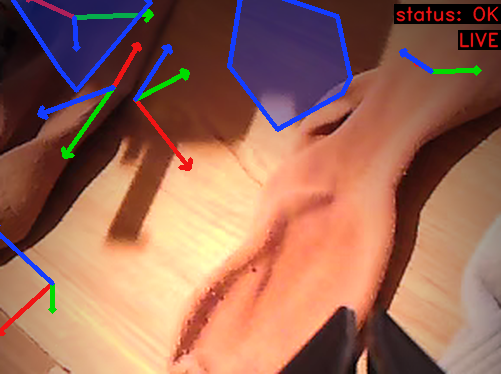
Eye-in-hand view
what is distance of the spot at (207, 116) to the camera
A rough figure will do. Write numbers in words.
Thirty-seven centimetres.

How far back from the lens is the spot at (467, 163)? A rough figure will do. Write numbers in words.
Thirty-one centimetres.

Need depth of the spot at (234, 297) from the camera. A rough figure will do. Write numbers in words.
Thirty centimetres.

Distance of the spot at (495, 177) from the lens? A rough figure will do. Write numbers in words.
Thirty-one centimetres.

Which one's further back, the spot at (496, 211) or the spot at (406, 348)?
The spot at (496, 211).

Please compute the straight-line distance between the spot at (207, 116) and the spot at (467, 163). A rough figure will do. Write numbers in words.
Twelve centimetres.

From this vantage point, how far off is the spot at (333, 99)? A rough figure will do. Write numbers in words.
Thirty-four centimetres.

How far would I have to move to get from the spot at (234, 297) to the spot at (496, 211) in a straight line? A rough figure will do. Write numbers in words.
Eleven centimetres.

